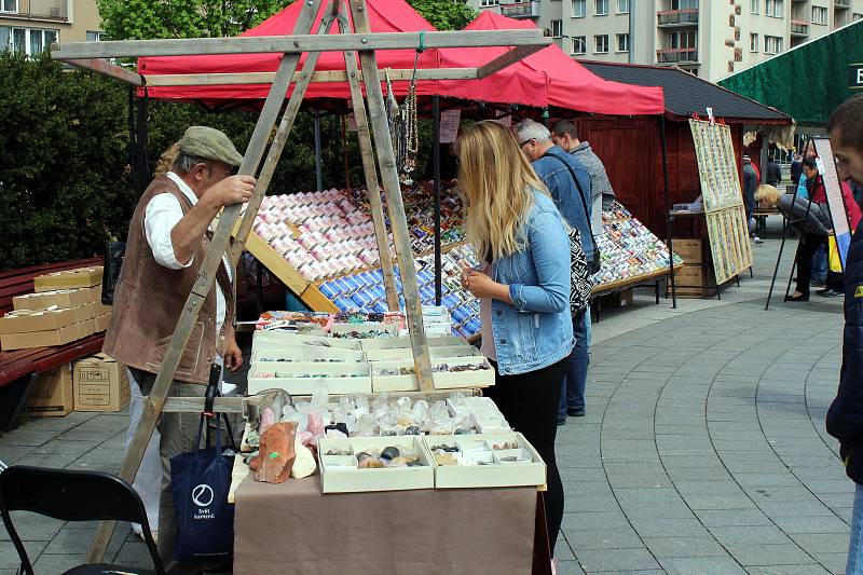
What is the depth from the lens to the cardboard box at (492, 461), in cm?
303.3
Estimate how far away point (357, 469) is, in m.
2.988
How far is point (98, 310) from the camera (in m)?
7.348
